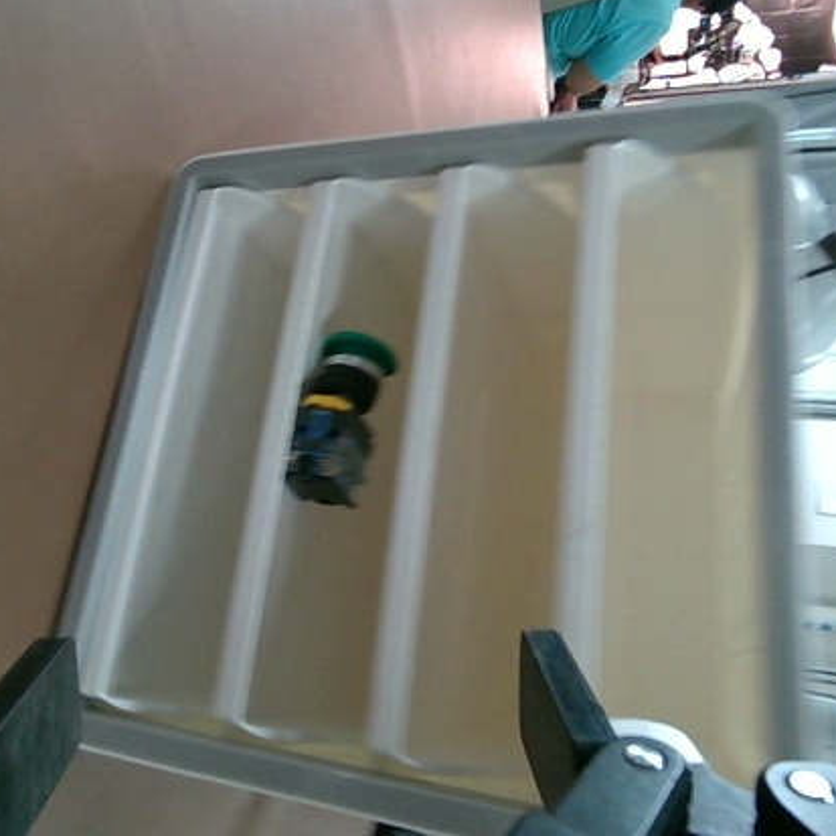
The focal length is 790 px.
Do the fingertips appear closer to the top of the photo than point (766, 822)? Yes.
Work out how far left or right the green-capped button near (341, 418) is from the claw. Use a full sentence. Measured sideways from the fingers, the position of the green-capped button near (341, 418) is 0.5 cm to the right.
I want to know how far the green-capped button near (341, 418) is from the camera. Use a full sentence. The green-capped button near (341, 418) has a depth from the camera of 35.9 cm.
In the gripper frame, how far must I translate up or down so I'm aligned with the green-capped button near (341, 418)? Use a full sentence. In the wrist view, the vertical jog that puts the tool tip in line with the green-capped button near (341, 418) is 1.8 cm up.
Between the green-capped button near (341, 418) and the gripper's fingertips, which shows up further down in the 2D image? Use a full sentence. The gripper's fingertips are further down in the 2D image.
